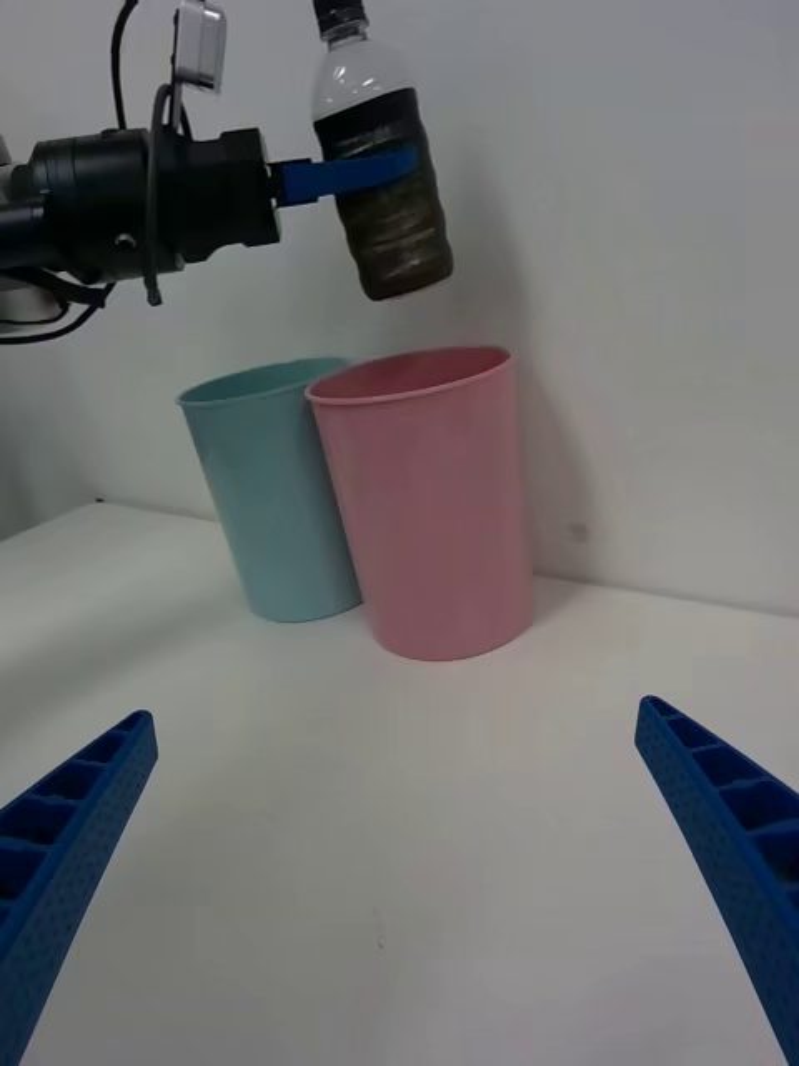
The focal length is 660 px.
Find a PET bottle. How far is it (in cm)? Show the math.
Position in the image: (398, 237)
Edge pixels: (324, 156), (425, 131)
Size in pixels = sqrt((425 - 324)**2 + (156 - 131)**2) = 104 px
True size ~ 6.1 cm
Distance from the camera = focal length * true size / size in pixels = 660 * 6.1 / 104 = 38.7 cm
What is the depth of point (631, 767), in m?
0.397
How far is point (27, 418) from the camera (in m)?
1.159
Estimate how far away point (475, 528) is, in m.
0.480
